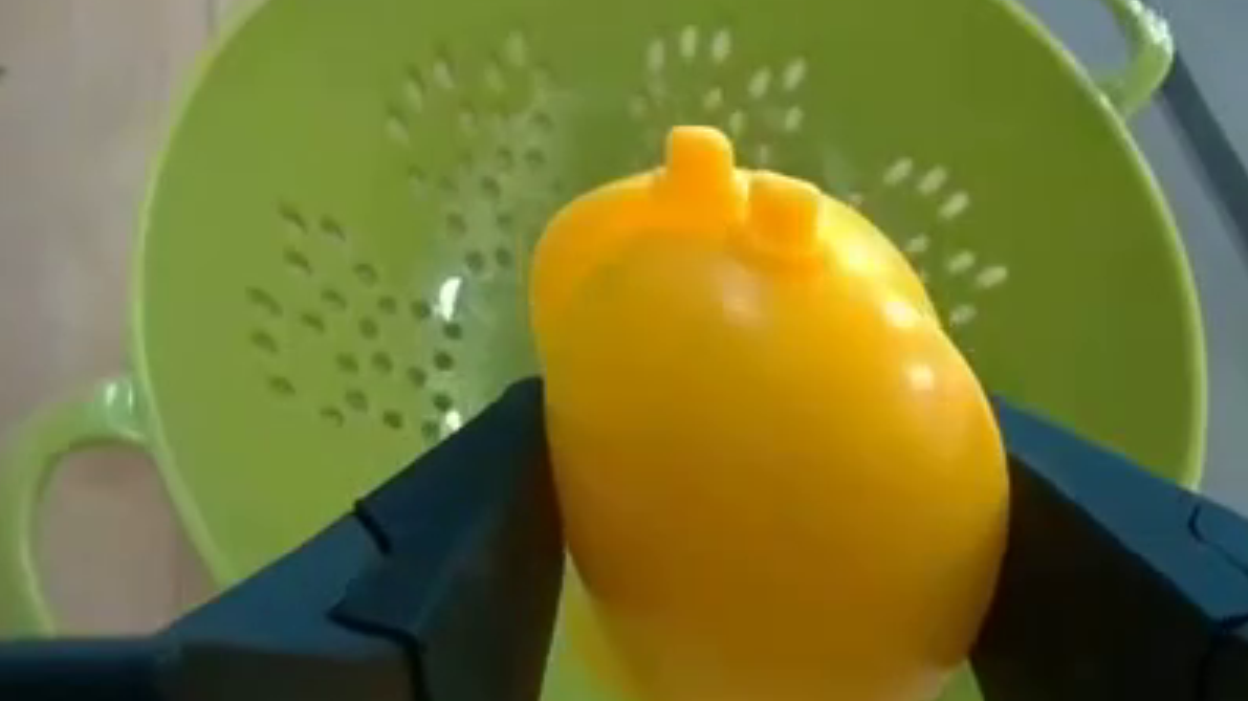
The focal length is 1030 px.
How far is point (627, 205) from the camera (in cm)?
9.0
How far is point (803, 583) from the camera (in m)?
0.081
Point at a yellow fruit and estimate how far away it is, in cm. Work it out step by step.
Position in the image: (765, 454)
Endpoints: (562, 499), (980, 383)
Apparent size = √((980 - 562)² + (499 - 383)²) = 434 px
Physical size ≈ 3.7 cm
Distance from the camera = focal length × physical size / apparent size = 1030 × 3.7 / 434 = 8.8 cm
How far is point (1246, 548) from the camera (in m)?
0.069
